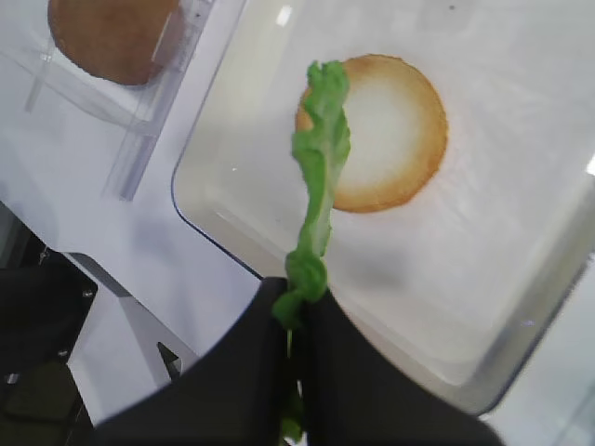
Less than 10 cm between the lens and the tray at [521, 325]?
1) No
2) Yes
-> 1)
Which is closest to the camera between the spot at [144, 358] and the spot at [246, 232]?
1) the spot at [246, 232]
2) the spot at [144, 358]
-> 1)
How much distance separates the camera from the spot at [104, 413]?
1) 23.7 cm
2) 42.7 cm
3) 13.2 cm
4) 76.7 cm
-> 2)
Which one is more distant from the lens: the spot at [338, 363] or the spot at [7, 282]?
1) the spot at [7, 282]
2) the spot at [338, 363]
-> 1)
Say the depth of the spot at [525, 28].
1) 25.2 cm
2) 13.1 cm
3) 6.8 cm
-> 1)
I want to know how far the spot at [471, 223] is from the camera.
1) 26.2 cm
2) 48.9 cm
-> 1)
